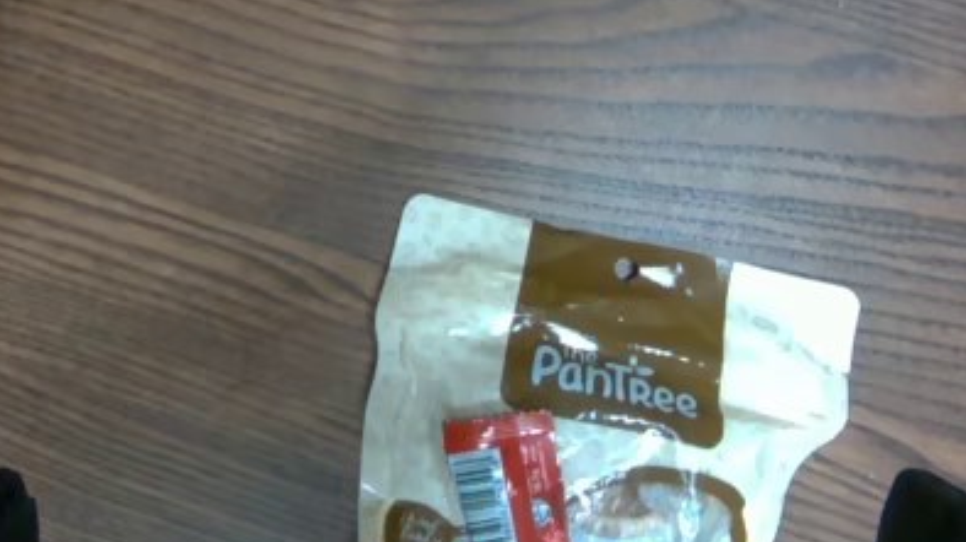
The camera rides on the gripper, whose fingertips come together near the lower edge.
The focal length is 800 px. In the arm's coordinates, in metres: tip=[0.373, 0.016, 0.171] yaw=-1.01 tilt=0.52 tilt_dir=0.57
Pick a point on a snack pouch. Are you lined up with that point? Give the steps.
Snack pouch: at (677, 351)
Where the gripper would land: (444, 374)
Offset right in the image ≈ 0.075 m
Offset up in the image ≈ 0.007 m
Image right, in the arm's axes = (cos(yaw), sin(yaw)) = (cos(-1.01), sin(-1.01)) = (0.532, -0.847)
Image up, in the arm's axes = (-sin(yaw), cos(yaw)) = (0.847, 0.532)
Move = offset right × image right + offset up × image up = 0.075 × (0.532, -0.847) + 0.007 × (0.847, 0.532) = (0.046, -0.060) m
New position = tip + move = (0.373, 0.016) + (0.046, -0.060) = (0.419, -0.044) m
Distance to move = √(0.046² + (-0.060)²) = 0.076 m
Lined up (within 0.02 m)? 0.076 ≥ 0.02, so no
